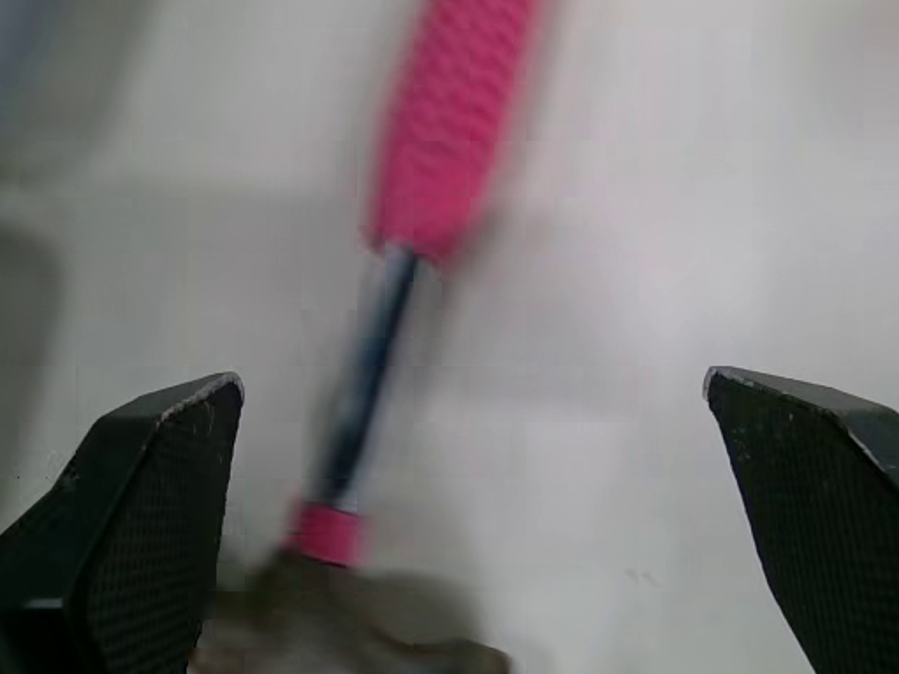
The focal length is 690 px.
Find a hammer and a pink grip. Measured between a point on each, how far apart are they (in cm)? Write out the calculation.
Hammer: at (291, 650), depth ~ 11.4 cm
Pink grip: at (470, 43), depth ~ 12.9 cm
Offset across the image ~ 11.1 cm
Depth offset = 12.9 - 11.4 = 1.5 cm
Straight-line distance = sqrt(offset across the image**2 + depth offset**2) = sqrt(11.1**2 + 1.5**2) = 11.2 cm
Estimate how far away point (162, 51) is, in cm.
12.9
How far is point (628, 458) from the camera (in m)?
0.120
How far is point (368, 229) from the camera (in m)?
0.126
